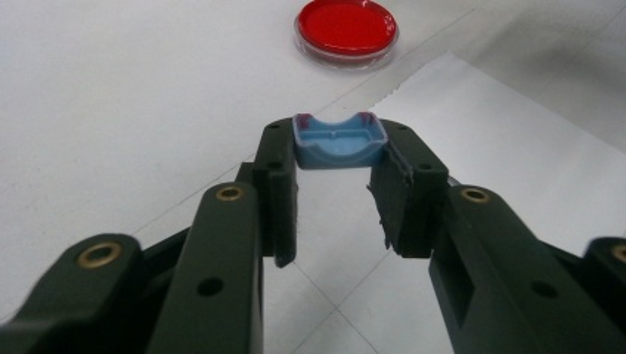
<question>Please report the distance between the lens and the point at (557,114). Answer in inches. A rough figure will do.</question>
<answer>9 in.</answer>
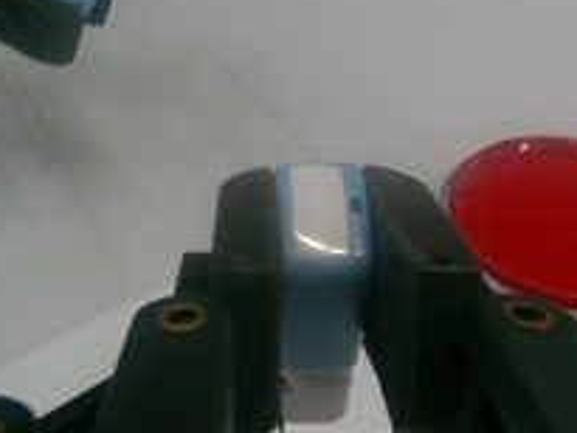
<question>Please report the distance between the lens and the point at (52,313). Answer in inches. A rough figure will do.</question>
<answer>8 in.</answer>
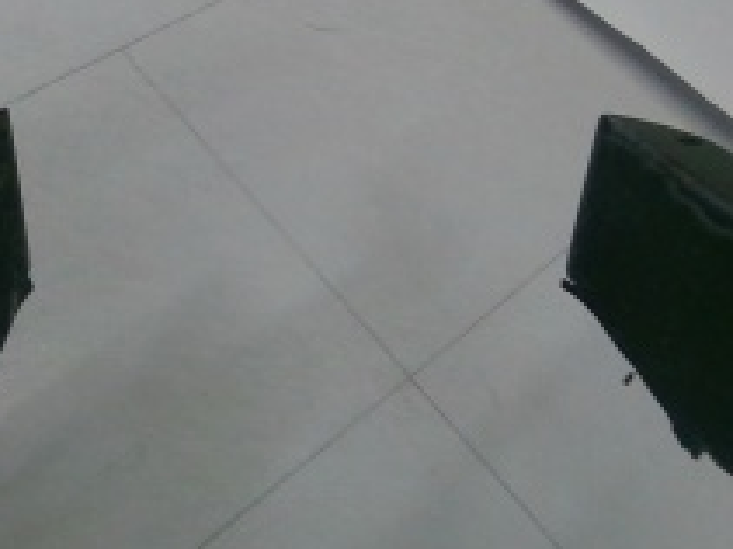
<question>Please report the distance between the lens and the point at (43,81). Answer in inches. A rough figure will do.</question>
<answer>6 in.</answer>
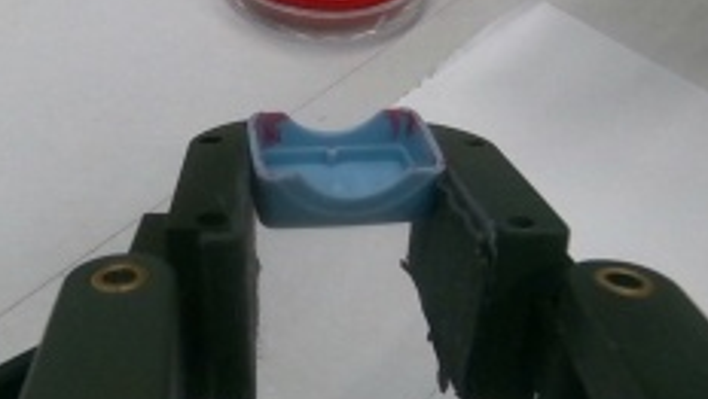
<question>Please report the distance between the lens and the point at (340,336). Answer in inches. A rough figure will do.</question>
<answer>7 in.</answer>
